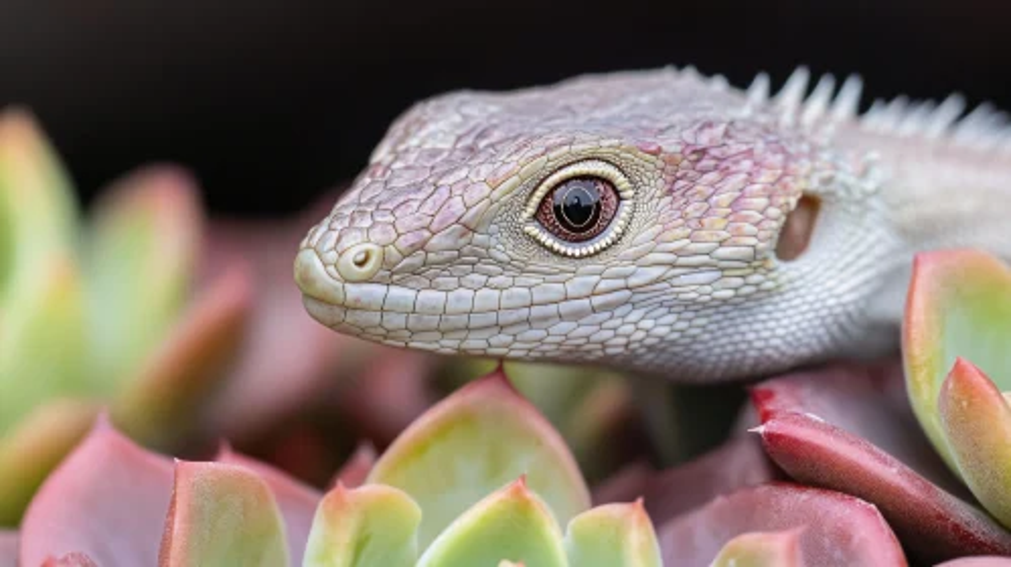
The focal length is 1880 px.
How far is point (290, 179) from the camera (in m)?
0.18
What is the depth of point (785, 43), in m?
0.17
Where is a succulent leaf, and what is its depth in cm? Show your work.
Pixel: (140, 266)
Opposite edges: (110, 391), (163, 169)
Size in the image = √((163 − 110)² + (391 − 169)²) = 228 px
Actual size ≈ 1.7 cm
Distance from the camera = focal length × actual size / size in the image = 1880 × 1.7 / 228 = 14.0 cm
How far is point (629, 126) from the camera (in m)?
0.11
